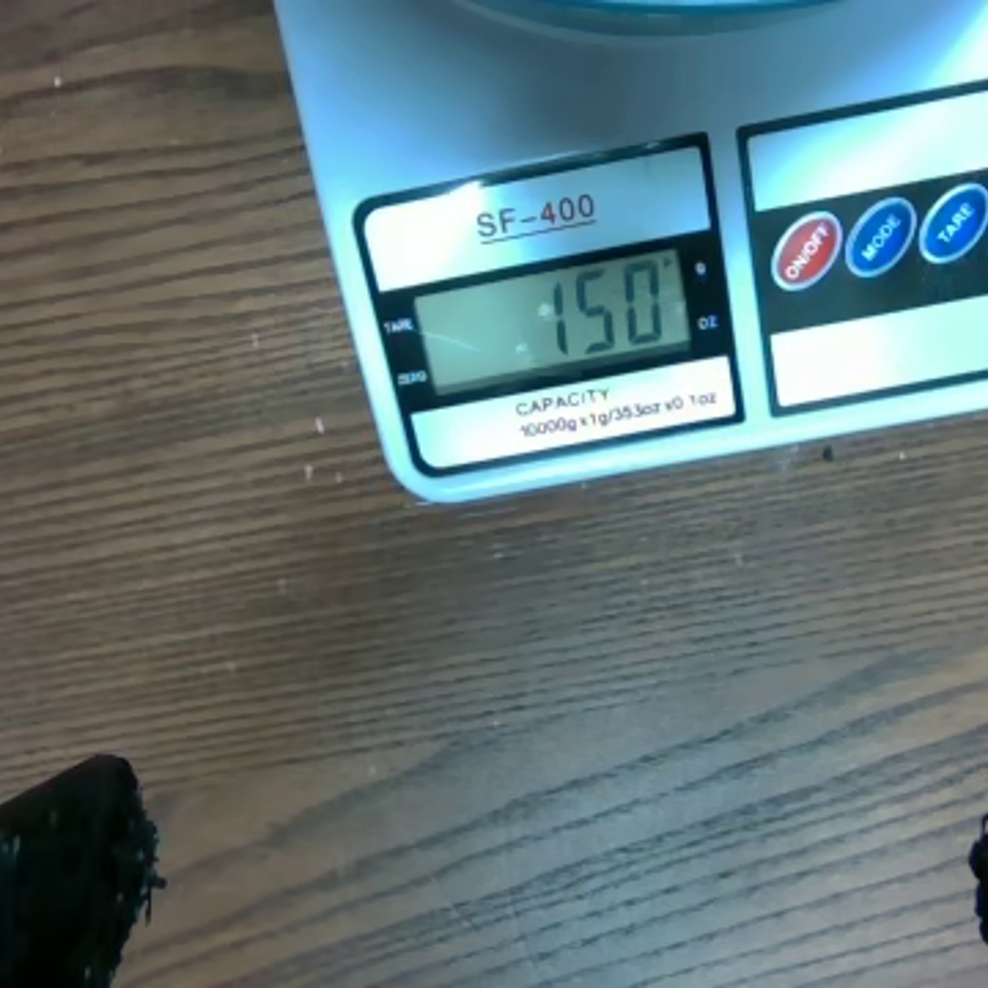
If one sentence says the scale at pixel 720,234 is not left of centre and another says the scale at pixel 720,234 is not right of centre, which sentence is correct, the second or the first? The first
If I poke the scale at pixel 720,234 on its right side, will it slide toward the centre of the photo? Yes
